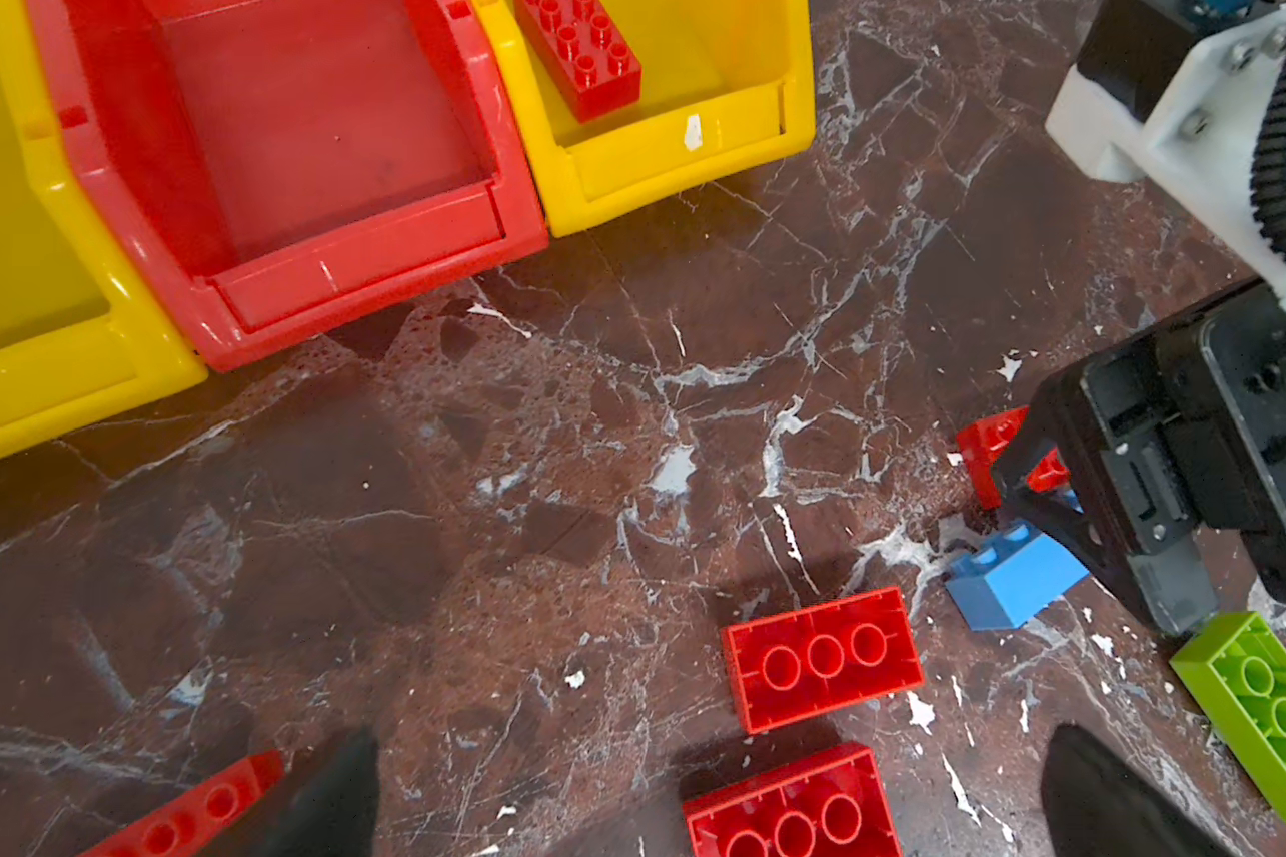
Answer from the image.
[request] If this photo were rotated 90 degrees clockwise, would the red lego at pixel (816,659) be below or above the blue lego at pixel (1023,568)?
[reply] Above.
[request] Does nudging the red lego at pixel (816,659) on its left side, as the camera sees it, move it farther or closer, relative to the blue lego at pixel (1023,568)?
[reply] Closer.
